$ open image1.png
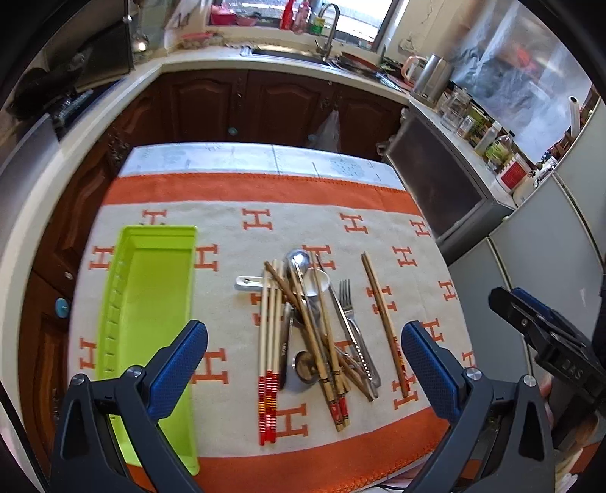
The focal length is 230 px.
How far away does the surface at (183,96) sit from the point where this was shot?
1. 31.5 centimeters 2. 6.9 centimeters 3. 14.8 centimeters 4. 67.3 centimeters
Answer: 4.
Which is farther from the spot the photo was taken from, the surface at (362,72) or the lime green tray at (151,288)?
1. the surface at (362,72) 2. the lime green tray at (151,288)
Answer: 1.
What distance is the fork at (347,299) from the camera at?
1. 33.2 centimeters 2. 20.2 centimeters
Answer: 1.
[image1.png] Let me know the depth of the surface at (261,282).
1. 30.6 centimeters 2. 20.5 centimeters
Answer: 1.
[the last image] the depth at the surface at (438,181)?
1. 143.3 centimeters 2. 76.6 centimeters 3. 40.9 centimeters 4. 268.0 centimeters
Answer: 2.
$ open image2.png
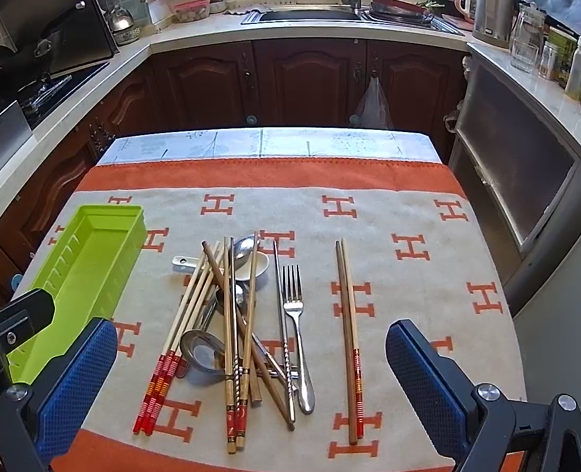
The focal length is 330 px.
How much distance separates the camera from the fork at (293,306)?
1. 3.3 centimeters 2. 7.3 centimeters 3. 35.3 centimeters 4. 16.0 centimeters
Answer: 3.
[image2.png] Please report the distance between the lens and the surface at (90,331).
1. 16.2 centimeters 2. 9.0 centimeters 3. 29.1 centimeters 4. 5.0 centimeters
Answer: 2.
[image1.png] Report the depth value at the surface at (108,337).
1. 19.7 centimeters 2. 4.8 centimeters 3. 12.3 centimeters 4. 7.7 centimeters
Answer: 1.
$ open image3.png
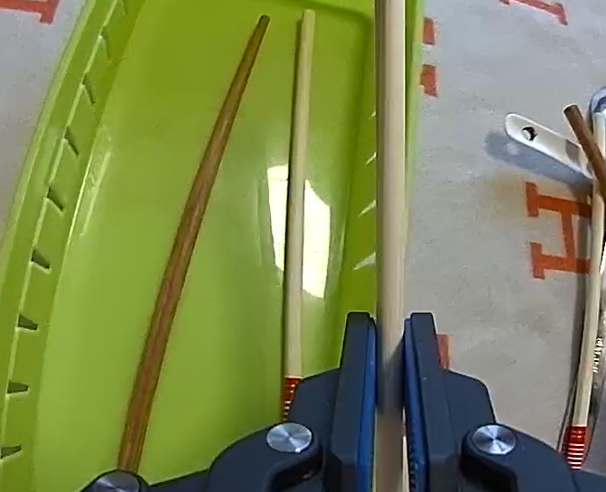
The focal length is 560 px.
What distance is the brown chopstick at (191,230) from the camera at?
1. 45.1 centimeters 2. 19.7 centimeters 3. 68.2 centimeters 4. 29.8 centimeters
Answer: 2.
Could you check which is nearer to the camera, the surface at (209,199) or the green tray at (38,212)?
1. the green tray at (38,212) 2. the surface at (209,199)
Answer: 1.
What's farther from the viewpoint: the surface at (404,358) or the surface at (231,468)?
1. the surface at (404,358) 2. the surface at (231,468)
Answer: 1.
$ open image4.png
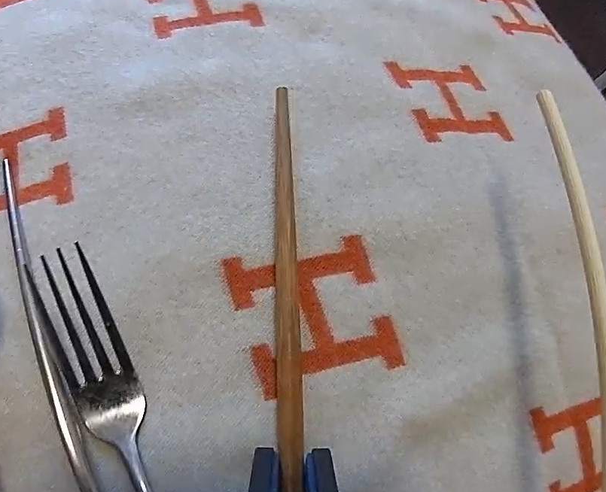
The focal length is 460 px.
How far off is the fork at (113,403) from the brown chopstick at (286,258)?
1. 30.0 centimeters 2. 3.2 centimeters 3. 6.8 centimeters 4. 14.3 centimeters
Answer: 3.
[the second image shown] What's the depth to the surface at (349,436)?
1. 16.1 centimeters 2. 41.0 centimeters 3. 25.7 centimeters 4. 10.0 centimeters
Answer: 3.
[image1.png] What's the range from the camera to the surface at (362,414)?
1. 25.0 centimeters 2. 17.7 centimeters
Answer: 1.
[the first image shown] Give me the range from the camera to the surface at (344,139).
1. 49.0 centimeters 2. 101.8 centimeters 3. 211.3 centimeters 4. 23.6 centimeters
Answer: 2.
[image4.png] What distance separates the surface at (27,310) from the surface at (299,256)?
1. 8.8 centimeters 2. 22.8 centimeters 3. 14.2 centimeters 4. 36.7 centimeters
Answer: 1.
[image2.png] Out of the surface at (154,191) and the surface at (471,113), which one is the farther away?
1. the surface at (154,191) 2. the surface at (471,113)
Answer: 2.
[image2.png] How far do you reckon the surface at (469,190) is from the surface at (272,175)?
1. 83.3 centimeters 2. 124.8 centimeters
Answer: 1.
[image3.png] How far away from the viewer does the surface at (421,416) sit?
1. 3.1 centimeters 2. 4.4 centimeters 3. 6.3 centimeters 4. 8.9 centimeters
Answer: 4.
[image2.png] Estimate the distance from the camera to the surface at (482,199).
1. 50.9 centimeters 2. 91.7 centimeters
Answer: 2.
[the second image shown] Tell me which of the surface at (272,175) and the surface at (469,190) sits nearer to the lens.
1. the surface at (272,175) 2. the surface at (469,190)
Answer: 1.
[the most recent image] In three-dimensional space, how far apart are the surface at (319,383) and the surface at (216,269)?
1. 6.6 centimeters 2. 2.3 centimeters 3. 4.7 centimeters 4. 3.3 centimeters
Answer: 3.
